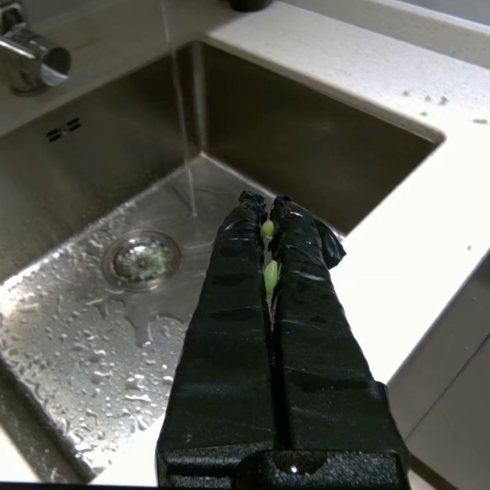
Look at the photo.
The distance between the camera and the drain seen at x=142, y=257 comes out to twenty-six inches.
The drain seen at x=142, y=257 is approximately four inches in width.
